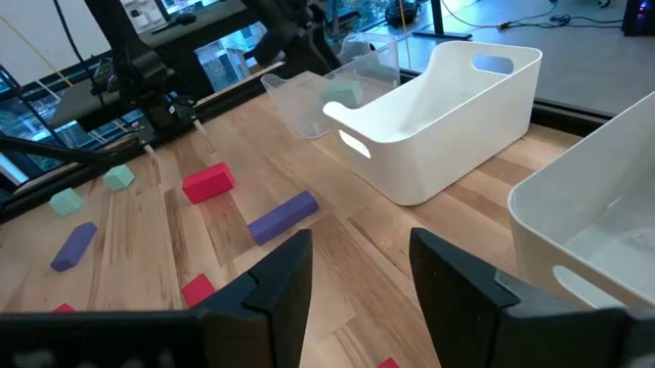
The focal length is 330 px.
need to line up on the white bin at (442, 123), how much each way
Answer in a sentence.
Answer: It needs 80 mm to the right and 7 mm up.
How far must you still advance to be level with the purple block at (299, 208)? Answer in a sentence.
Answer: The purple block at (299, 208) is 228 mm ahead.
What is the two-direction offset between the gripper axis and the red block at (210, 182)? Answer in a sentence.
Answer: The sideways and vertical offset from the gripper's axis to the red block at (210, 182) is 176 mm to the left and 96 mm down.
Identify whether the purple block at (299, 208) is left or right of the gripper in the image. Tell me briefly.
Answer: From what I can see, left.
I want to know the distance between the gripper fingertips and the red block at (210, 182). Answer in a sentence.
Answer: I'd put it at 375 mm.
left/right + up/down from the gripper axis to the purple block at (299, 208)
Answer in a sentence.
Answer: Aligning the claw with the purple block at (299, 208) in the gripper's own frame takes 48 mm to the left and 92 mm down.
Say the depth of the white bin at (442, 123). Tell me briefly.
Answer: Roughly 276 mm from the viewpoint.
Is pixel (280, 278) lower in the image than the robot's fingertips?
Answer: Yes.
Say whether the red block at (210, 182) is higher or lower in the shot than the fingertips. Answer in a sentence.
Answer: The red block at (210, 182) is higher in the shot.
